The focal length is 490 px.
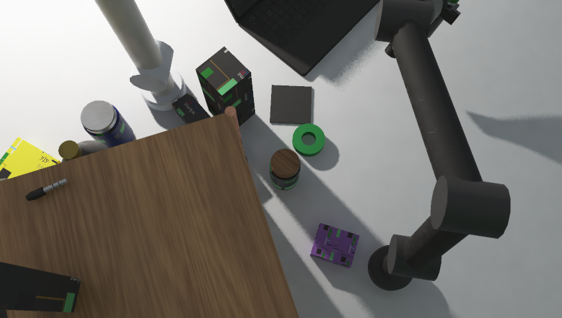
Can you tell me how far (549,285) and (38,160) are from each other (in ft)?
3.547

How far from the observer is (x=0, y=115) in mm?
1101

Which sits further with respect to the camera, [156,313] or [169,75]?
[169,75]

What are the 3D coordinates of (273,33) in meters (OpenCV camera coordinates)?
(-0.018, -0.293, 1.156)

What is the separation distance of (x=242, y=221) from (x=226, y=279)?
7.1 centimetres

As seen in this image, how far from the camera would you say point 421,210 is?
1.041 metres

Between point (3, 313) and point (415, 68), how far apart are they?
87.9 cm

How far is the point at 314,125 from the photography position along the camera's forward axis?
1078mm

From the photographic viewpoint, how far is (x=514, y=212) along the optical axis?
1041 millimetres

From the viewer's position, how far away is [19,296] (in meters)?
0.448

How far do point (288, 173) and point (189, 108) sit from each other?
0.900 ft

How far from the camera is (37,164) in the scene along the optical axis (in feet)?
3.408

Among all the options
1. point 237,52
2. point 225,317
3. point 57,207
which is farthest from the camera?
point 237,52

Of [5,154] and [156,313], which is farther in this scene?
[5,154]

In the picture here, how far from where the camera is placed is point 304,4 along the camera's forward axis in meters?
1.181

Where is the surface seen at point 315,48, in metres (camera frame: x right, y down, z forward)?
(0.079, -0.257, 1.146)

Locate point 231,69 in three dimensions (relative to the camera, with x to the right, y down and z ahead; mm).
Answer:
(-92, -167, 924)

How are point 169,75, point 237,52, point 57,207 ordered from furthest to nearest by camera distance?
point 237,52 > point 169,75 > point 57,207

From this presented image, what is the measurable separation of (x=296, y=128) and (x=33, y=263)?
0.635m

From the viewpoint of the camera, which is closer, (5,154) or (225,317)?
(225,317)

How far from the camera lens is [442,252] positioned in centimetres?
69.8

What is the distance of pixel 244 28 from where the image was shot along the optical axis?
1.162 meters

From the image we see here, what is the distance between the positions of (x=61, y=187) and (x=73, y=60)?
2.050 ft
